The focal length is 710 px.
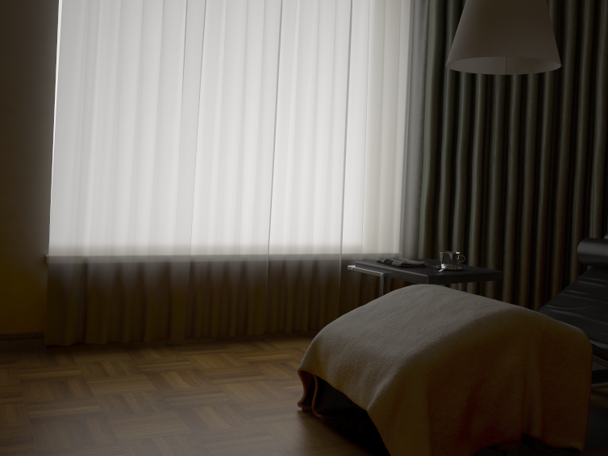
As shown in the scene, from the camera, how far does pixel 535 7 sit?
2.66 metres

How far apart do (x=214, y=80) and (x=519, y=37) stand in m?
1.74

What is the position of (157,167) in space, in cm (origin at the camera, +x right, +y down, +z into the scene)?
(-76, -32, 368)

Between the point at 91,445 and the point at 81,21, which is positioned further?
the point at 81,21

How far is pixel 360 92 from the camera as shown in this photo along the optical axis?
165 inches

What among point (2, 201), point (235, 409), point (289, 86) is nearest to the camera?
point (235, 409)

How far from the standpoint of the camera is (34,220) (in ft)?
11.7

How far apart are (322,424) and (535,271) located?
1.99 metres

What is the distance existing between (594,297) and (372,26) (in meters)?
2.05

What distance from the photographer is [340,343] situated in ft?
8.54

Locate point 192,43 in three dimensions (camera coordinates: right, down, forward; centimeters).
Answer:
(-59, -98, 371)

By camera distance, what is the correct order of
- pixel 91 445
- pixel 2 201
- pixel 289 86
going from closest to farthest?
pixel 91 445 → pixel 2 201 → pixel 289 86

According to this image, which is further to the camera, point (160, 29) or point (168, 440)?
point (160, 29)

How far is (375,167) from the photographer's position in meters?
4.26

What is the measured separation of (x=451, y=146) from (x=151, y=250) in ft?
6.14

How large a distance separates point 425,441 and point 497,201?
2227 mm

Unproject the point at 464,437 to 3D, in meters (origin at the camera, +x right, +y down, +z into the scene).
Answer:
(0.52, 0.68, 2.35)

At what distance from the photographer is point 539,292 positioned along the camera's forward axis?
13.6 feet

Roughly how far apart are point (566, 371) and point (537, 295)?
1712mm

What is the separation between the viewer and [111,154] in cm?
358

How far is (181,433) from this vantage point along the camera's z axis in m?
2.58

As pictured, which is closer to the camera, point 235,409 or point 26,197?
point 235,409

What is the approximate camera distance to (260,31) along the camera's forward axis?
3893 millimetres
